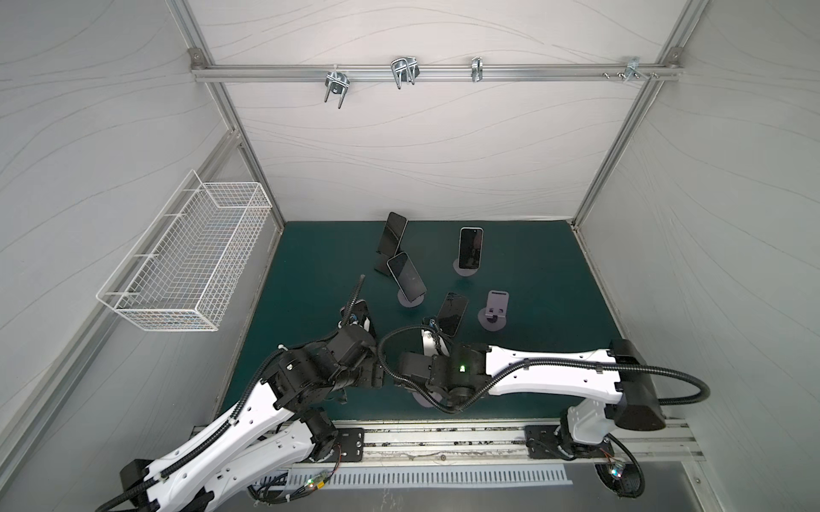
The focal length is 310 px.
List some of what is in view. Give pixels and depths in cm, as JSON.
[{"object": "phone on back-centre purple stand", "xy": [400, 266], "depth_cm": 94.8}, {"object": "purple stand", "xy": [493, 317], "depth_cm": 91.9}, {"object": "slotted cable duct", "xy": [440, 473], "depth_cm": 72.0}, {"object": "phone on back-right purple stand", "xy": [470, 256], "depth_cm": 103.7}, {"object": "phone on black back stand", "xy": [392, 229], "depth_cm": 138.7}]
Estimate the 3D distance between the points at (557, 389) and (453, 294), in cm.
60.3
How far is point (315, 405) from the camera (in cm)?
49.5
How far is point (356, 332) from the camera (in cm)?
54.4
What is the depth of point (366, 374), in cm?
63.1
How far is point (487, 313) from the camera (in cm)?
92.7
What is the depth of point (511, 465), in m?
0.732
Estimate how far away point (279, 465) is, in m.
0.590
